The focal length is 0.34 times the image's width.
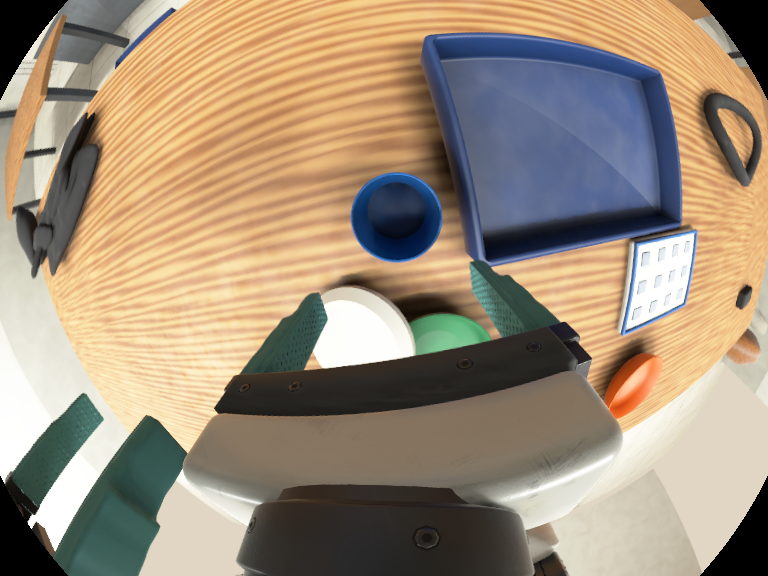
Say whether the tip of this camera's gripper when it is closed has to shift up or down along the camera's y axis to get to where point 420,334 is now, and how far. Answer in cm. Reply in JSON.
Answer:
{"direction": "down", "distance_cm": 5.1}

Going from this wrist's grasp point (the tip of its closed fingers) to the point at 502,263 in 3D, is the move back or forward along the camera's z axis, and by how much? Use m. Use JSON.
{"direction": "forward", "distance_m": 0.029}

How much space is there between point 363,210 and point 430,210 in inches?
2.33

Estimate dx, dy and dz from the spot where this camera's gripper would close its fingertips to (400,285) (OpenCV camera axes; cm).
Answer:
(1.0, -0.6, 9.5)

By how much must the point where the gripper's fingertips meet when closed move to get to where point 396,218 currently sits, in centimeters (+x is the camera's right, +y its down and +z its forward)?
(0.4, -7.1, 5.9)

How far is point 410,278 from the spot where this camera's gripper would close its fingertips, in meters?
0.095

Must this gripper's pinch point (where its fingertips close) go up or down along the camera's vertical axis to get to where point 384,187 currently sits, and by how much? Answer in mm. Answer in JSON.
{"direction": "up", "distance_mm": 99}

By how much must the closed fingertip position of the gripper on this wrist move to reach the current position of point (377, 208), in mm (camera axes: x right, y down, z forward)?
(-15, -80, 56)

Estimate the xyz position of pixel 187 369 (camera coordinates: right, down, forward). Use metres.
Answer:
(-0.363, 0.150, 0.362)

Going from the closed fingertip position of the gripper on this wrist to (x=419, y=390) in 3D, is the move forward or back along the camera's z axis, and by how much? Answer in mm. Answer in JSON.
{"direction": "back", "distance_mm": 125}

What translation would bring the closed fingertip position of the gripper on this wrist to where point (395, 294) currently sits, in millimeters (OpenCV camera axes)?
(4, 4, 99)

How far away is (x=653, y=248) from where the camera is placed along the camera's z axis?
0.741ft

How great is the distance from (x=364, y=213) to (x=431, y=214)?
6.1cm

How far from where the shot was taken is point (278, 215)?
257 mm

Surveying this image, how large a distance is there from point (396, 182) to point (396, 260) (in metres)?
0.087

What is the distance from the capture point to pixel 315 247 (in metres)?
0.269

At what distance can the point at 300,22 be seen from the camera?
0.547ft

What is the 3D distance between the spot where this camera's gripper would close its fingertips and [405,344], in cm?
8.1

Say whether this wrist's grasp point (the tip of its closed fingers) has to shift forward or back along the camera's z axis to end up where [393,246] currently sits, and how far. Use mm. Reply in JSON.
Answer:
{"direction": "forward", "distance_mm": 43}

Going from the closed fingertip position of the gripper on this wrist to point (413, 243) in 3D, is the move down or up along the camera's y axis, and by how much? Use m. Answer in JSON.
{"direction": "up", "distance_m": 0.042}
